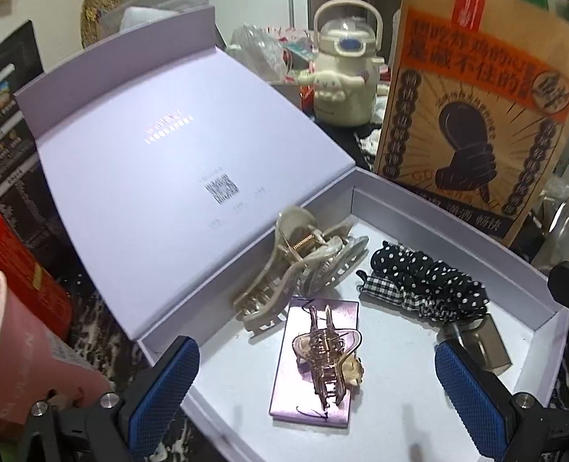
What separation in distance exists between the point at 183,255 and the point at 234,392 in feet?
0.330

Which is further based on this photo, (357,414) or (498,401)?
(357,414)

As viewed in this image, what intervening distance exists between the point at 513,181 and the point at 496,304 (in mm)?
108

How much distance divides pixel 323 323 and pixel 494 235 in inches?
7.20

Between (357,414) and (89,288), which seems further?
(89,288)

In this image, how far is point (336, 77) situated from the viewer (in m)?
0.337

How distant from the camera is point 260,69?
339mm

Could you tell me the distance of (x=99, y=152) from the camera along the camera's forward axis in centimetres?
19.5

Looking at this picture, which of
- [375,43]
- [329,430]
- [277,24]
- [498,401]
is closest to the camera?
[498,401]

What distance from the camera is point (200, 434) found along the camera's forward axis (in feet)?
0.520

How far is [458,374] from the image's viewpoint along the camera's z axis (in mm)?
77

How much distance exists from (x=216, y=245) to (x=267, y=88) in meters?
0.169

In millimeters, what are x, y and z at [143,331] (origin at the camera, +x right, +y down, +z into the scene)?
(-88, 59, 154)

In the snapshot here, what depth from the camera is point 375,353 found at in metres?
0.186

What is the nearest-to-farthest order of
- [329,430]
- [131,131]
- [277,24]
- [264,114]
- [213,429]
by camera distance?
[213,429] → [329,430] → [131,131] → [264,114] → [277,24]

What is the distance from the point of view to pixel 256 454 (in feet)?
0.472

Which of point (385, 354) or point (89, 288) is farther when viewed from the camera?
point (89, 288)

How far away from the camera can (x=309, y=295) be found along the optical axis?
0.213 m

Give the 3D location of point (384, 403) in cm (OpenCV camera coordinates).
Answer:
(6.5, 11.6, 16.0)

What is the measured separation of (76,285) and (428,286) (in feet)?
1.142

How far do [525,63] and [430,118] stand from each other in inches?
3.54

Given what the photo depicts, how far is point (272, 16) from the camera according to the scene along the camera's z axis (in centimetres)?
69.5

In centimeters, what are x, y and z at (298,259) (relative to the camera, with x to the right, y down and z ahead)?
(0.9, 1.9, 18.9)
